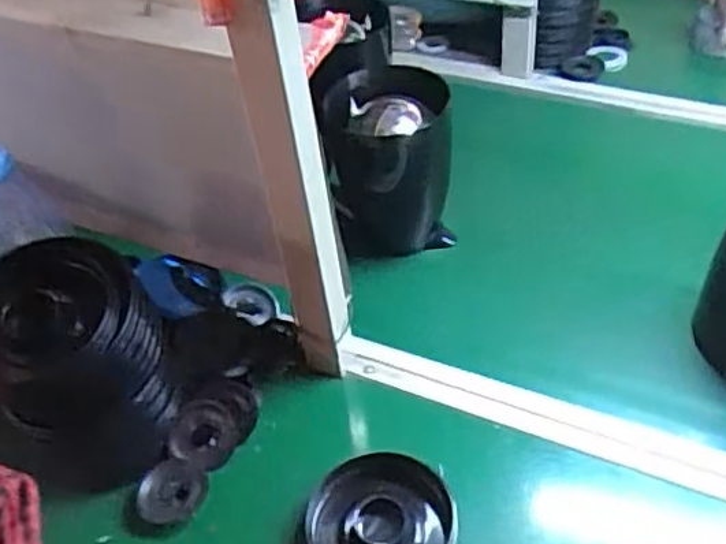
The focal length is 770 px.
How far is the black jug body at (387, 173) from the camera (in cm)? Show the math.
Opposite edges: (387, 66), (387, 257)
True size ≈ 21.4 cm
Apparent size = 257 - 66 = 191 px
Depth = focal length · true size / apparent size = 770 · 21.4 / 191 = 86.3 cm
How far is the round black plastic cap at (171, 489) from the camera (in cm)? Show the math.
Opposite edges: (135, 493), (206, 493)
True size ≈ 6.2 cm
Apparent size = 206 - 135 = 71 px
Depth = focal length · true size / apparent size = 770 · 6.2 / 71 = 67.2 cm
